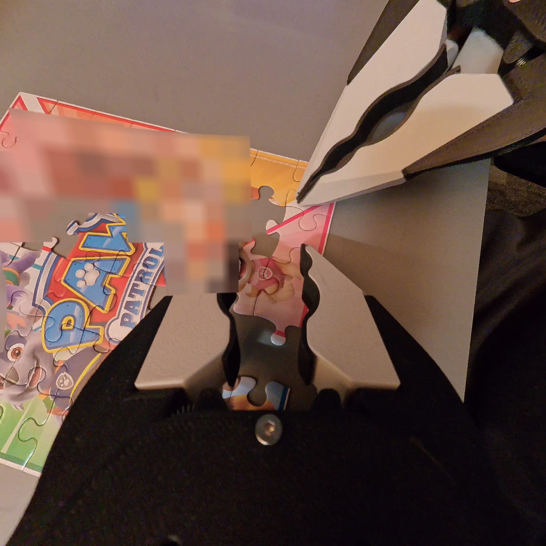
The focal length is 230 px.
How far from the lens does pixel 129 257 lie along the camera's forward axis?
153 millimetres

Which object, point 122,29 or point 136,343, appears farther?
point 122,29

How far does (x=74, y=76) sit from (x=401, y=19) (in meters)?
0.239

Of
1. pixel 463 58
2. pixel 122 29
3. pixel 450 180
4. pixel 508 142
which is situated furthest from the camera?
pixel 122 29

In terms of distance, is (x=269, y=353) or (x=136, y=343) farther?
(x=269, y=353)

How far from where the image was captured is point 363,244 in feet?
0.512

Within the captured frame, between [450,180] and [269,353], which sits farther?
[450,180]

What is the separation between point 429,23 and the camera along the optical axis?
97 millimetres

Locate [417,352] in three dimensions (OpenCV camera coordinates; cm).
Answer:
(4.5, 2.5, 7.2)

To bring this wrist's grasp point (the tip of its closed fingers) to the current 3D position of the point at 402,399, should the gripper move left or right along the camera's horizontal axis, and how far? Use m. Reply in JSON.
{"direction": "right", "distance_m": 0.034}

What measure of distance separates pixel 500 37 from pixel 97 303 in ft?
0.791

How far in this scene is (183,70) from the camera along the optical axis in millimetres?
189

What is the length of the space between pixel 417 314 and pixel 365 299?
7.7 cm

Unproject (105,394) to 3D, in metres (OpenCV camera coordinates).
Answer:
(-0.044, 0.032, 0.060)

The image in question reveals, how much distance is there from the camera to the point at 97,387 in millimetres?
62

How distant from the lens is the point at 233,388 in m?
0.137

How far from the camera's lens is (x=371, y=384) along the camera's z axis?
0.063 m

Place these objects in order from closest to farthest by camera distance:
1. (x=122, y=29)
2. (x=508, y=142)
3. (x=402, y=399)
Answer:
(x=402, y=399) < (x=508, y=142) < (x=122, y=29)

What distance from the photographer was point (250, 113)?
18.0 cm

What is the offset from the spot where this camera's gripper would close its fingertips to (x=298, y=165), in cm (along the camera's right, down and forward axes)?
(1.9, -6.5, 1.7)

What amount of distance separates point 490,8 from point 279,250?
0.445 ft

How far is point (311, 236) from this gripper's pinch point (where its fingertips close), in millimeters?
29

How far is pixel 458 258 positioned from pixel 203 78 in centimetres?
23.7

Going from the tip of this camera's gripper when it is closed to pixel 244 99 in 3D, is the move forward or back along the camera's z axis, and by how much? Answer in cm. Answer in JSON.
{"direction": "forward", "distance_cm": 3.0}

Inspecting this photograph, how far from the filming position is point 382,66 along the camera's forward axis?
10.9cm

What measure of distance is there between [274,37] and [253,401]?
0.935 ft

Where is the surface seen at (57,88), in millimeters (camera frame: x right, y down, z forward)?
(-173, -149, 184)
